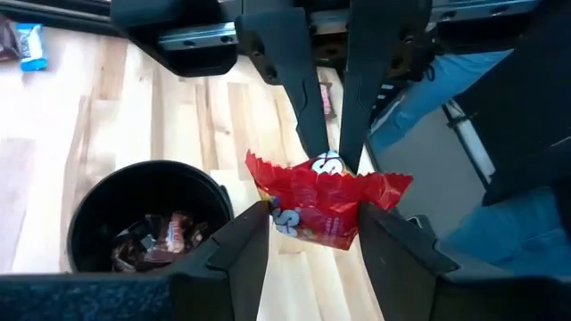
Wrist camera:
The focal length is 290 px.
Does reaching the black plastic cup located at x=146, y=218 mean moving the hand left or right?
left
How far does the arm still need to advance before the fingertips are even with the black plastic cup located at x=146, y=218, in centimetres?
22.4 centimeters
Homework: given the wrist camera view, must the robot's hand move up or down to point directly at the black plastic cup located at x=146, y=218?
down
